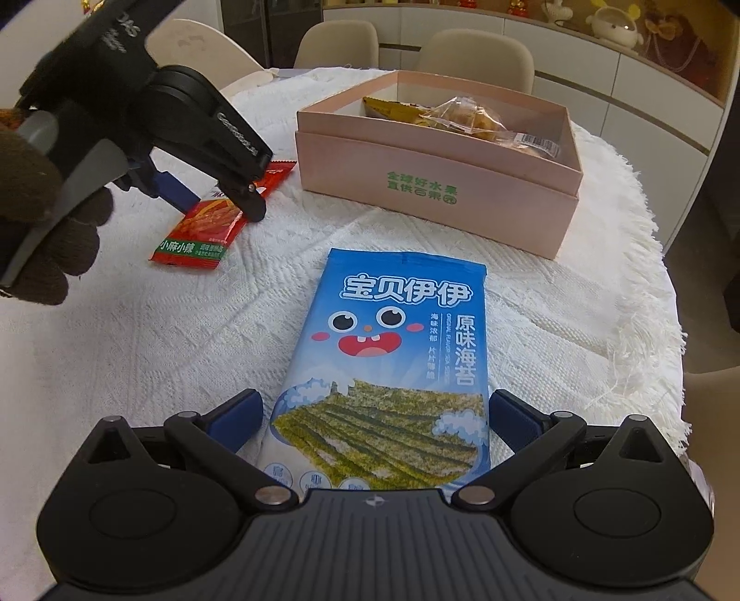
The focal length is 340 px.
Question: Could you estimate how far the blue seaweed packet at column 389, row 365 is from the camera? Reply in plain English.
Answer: The blue seaweed packet at column 389, row 365 has a depth from the camera of 13.9 cm.

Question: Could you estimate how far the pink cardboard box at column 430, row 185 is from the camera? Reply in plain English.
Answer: The pink cardboard box at column 430, row 185 has a depth from the camera of 20.3 cm.

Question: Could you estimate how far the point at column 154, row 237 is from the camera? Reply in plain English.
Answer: The point at column 154, row 237 has a depth from the camera of 22.0 cm.

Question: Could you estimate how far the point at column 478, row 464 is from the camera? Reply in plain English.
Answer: The point at column 478, row 464 has a depth from the camera of 11.0 cm.

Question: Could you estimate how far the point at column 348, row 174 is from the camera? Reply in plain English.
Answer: The point at column 348, row 174 has a depth from the camera of 22.3 cm.

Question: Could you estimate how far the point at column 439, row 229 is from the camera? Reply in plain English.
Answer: The point at column 439, row 229 has a depth from the camera of 21.6 cm.

